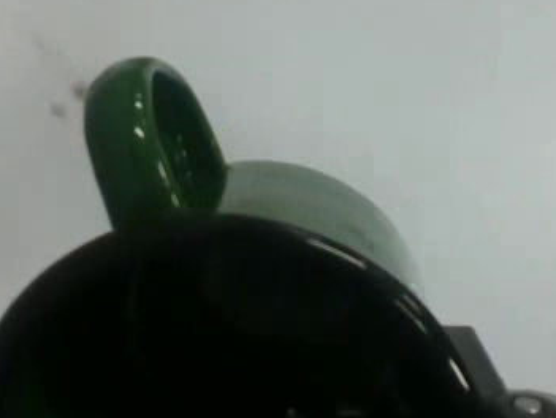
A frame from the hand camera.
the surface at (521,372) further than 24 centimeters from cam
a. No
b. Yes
b.
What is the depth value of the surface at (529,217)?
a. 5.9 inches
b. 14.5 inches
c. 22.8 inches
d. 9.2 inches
b.
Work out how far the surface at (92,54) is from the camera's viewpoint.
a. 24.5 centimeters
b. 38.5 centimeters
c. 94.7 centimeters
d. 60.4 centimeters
b.
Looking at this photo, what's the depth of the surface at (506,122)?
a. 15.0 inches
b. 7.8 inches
a.
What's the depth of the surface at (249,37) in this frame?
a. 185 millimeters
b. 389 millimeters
b.
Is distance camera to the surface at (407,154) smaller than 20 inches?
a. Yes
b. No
a.
